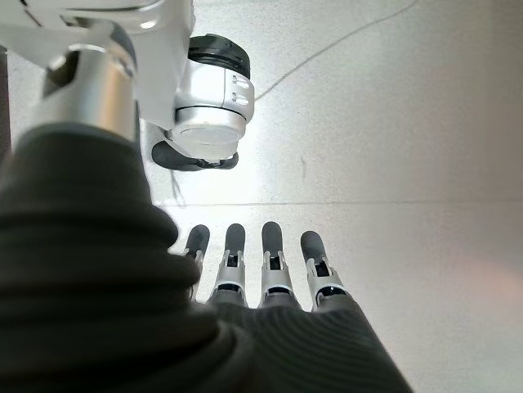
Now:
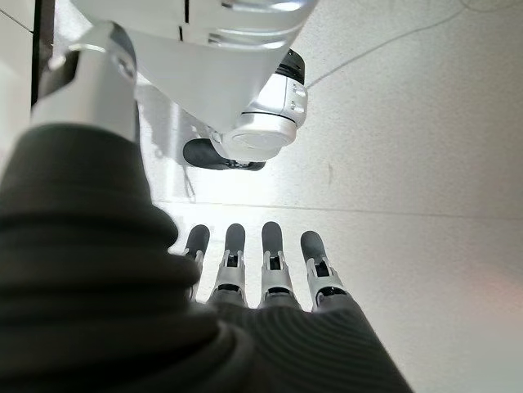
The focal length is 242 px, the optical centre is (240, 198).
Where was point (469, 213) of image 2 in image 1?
[441, 197]
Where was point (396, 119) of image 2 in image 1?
[363, 109]
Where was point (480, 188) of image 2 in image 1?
[450, 172]
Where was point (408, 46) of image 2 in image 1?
[369, 37]
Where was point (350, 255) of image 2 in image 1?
[329, 247]
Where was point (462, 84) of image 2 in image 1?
[425, 72]
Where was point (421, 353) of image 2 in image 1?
[407, 339]
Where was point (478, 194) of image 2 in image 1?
[448, 178]
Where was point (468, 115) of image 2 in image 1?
[432, 102]
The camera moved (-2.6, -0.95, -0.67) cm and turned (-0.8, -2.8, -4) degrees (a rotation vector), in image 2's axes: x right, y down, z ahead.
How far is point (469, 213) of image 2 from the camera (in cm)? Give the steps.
Match in image 1: (441, 197)
Lens distortion: small
With the camera's turn undone = (441, 197) rotated by (0.8, 2.8, 4) degrees = (461, 209)
Disparity in x = 461 - 469 = -8 px, too small to triangulate
Estimated depth ≈ 51.1 cm
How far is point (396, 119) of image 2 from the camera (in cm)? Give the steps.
Match in image 1: (363, 109)
Lens distortion: small
With the camera's turn undone = (363, 109) rotated by (0.8, 2.8, 4) degrees = (385, 112)
Disparity in x = 385 - 396 = -11 px
Pixels from centre = 385 - 240 = 145 px
Depth = (focal length · move right - pixels from centre · move ahead) / disparity = (242 · (-2.6) - 145 · (-0.67)) / (-11) = (-629.2 - (-97.15)) / (-11) = -532.05 / (-11) = 48.4 cm
